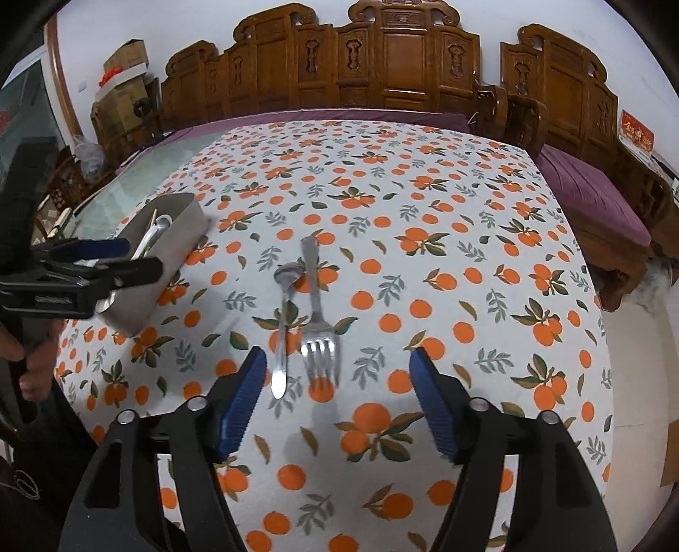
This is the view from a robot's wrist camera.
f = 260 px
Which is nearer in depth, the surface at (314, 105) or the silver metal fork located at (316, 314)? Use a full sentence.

Of the surface at (314, 105) and the silver metal fork located at (316, 314), the camera is closer to the silver metal fork located at (316, 314).

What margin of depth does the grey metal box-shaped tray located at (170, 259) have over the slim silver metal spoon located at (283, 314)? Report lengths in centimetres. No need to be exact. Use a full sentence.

The extra depth of the grey metal box-shaped tray located at (170, 259) over the slim silver metal spoon located at (283, 314) is 4 cm.

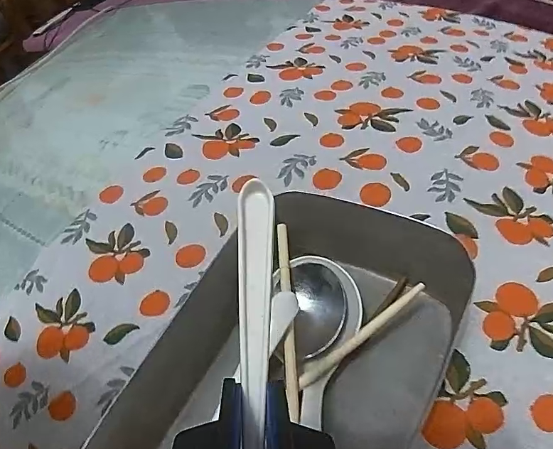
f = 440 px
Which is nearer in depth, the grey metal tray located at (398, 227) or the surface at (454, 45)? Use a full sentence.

Of the grey metal tray located at (398, 227) and the surface at (454, 45), the camera is closer to the grey metal tray located at (398, 227).

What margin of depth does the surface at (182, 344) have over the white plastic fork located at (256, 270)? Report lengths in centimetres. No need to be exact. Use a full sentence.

The extra depth of the surface at (182, 344) over the white plastic fork located at (256, 270) is 6 cm.

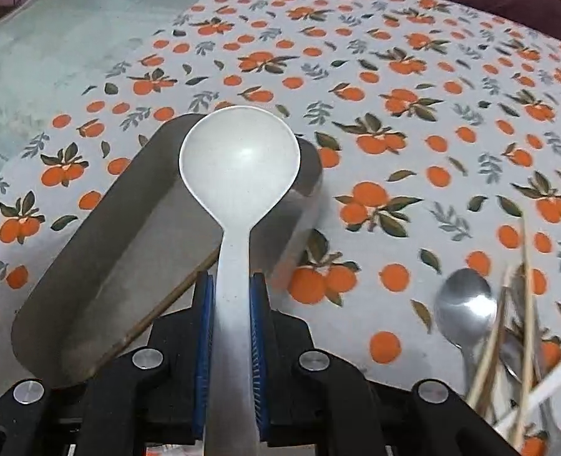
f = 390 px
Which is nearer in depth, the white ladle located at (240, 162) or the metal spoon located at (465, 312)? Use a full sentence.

Of the white ladle located at (240, 162) and the metal spoon located at (465, 312), the camera is closer to the white ladle.

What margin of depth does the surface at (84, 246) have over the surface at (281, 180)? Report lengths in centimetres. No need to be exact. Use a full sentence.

The extra depth of the surface at (84, 246) over the surface at (281, 180) is 5 cm.

